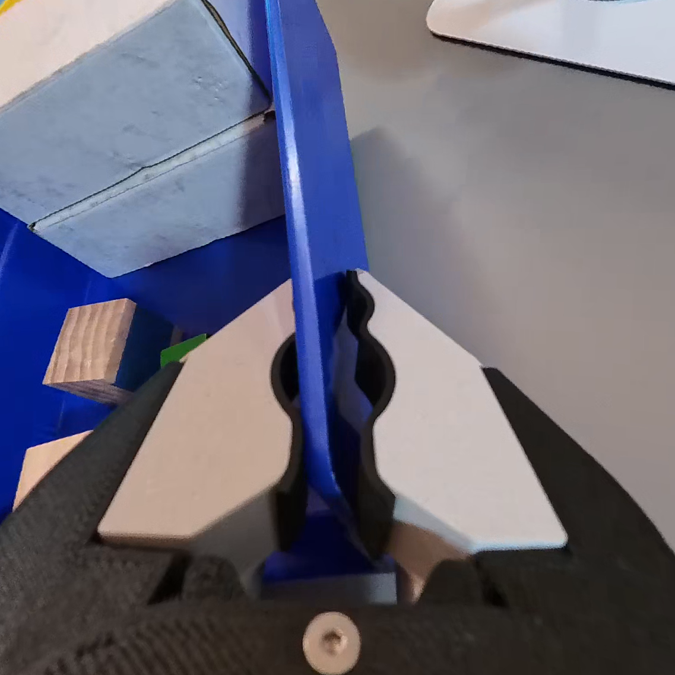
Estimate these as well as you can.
camera-nearest of the spot at (617, 157) and the spot at (177, 480):
The spot at (177, 480).
camera-nearest of the spot at (565, 40) and the spot at (89, 504):
The spot at (89, 504).
camera-nearest of the spot at (240, 157) and the spot at (304, 376):
The spot at (304, 376).
the spot at (477, 304) observed depth:
217 mm.
est. distance the spot at (617, 157) to the spot at (477, 304):
93 mm.
the spot at (177, 480)–the spot at (240, 157) distance:
169 mm.
